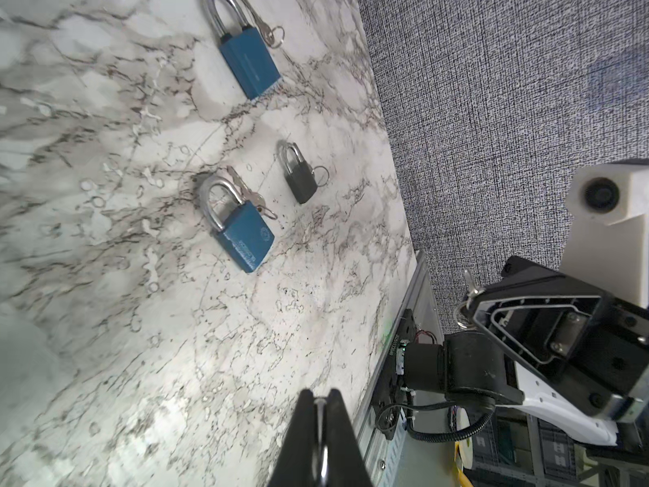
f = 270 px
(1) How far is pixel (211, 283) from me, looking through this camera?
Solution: Estimated at 6.9 in.
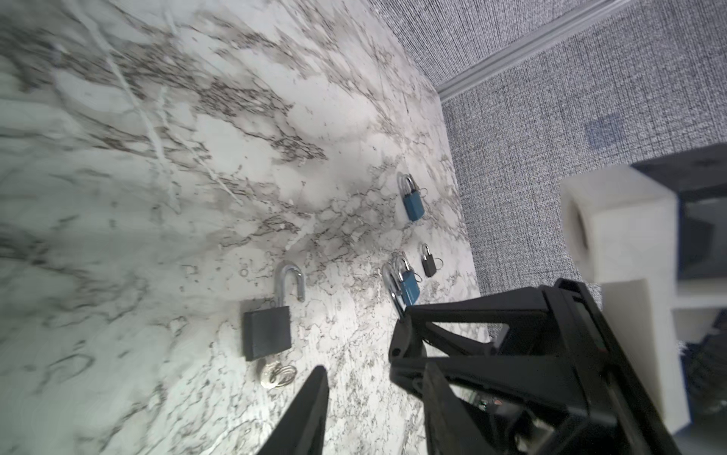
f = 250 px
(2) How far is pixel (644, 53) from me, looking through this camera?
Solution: Estimated at 22.9 in.
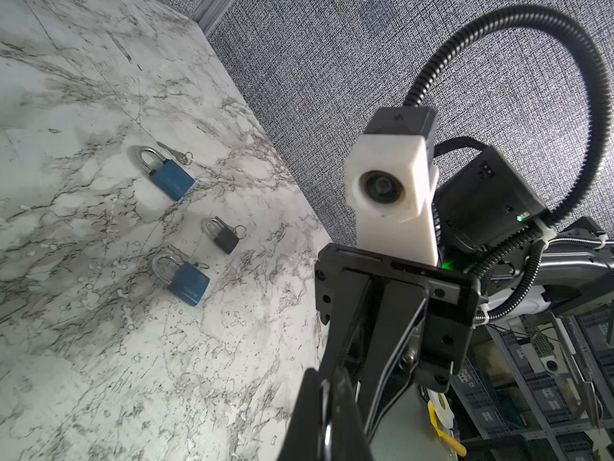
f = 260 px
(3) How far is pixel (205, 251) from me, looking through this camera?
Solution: Estimated at 13.7 in.
